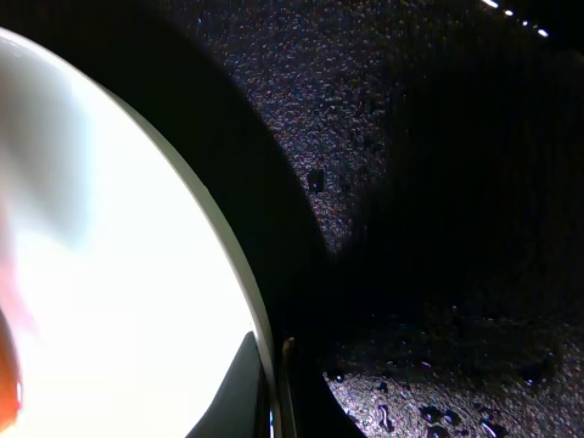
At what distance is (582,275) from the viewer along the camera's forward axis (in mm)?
75

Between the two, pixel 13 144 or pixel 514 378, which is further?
pixel 13 144

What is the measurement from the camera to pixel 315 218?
0.290ft

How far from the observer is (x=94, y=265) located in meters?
0.110

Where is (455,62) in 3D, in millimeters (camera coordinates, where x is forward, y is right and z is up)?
(73, 29, 28)

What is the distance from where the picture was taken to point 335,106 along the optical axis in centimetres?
8.1

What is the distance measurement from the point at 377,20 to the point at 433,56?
0.49 inches

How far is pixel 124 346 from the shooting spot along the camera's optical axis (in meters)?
0.113

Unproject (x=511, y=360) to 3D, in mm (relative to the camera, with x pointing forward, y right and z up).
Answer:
(82, 44, -28)

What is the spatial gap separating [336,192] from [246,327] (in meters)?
0.039

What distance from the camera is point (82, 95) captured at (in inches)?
3.74

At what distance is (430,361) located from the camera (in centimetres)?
8.7

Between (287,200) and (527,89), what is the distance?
0.161ft

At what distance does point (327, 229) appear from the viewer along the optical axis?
8.8 centimetres

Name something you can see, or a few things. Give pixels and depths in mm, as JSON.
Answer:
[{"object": "wet tray floor", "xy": [461, 243], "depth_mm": 80}]

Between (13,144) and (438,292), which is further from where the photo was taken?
(13,144)
